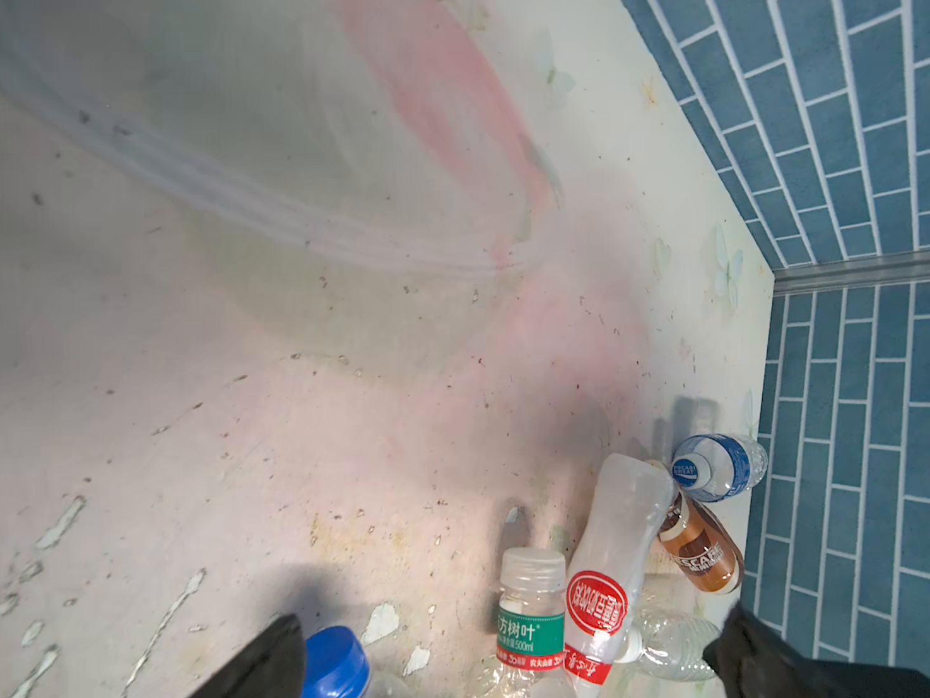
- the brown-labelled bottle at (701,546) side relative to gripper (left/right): right
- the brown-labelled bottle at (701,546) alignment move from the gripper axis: right by 185 millimeters / down by 220 millimeters
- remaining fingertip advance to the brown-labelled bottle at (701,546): 231 millimeters
